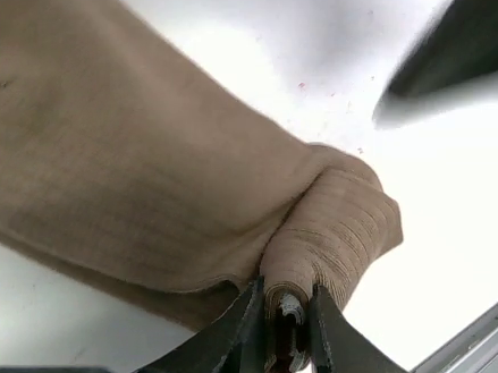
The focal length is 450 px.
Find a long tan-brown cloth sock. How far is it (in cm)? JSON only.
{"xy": [101, 157], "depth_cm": 13.0}
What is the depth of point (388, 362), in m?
0.084
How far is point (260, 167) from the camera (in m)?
0.160
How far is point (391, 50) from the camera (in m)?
0.217
